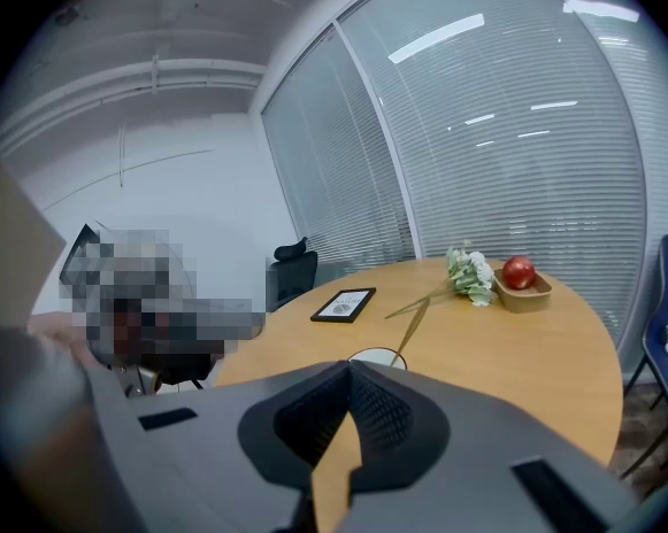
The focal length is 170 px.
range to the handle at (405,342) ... 30.7 cm.
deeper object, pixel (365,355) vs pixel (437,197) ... Pixel (437,197).
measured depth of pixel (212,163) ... 130.0 cm.
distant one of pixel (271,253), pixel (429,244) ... Pixel (271,253).
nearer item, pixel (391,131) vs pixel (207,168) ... Pixel (391,131).
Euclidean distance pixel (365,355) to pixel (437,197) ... 76.6 cm.
